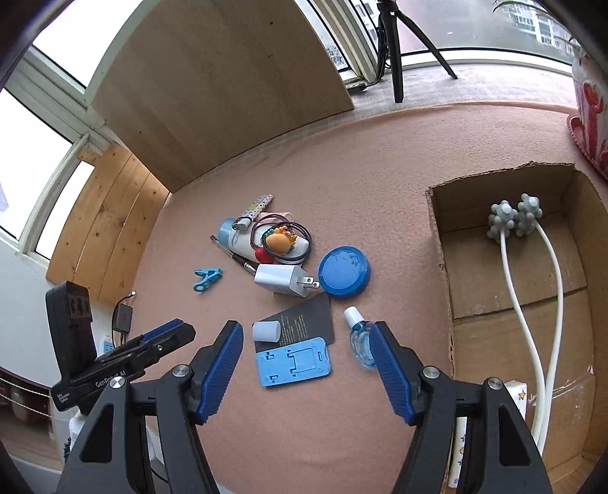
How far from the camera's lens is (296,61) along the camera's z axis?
269mm

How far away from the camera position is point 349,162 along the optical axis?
280 mm

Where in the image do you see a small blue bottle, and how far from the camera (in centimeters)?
(361,339), 17.8 centimeters

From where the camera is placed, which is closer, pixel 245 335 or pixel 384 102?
pixel 245 335

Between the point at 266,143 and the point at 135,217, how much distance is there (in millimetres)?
420

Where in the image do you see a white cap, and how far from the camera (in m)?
[266, 330], 0.228 m

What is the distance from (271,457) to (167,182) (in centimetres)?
65.6

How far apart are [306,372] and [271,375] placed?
3.8cm

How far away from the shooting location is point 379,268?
210mm

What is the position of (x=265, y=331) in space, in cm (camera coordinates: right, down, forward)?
(-4.1, 6.8, 22.9)

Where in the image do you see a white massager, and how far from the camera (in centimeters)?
[503,215], 11.9 centimeters

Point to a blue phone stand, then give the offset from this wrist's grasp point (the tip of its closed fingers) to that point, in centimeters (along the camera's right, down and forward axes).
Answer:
[292, 362], offset (-1.3, 5.5, 7.7)

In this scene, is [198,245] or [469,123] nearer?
[469,123]

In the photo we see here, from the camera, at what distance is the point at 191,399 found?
0.06m

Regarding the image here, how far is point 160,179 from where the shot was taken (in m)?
0.53

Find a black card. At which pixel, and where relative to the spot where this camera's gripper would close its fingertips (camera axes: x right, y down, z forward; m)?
[300,322], offset (-0.006, 0.021, 0.097)

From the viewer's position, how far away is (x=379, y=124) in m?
0.28

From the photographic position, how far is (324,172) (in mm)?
295

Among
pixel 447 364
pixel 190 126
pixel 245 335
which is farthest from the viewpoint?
pixel 190 126

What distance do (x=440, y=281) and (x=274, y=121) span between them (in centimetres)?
38.5

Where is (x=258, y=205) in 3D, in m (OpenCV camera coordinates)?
(-0.062, -0.077, 0.300)

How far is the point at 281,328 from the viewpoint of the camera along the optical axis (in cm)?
23.4

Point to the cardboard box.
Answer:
(448, 272)
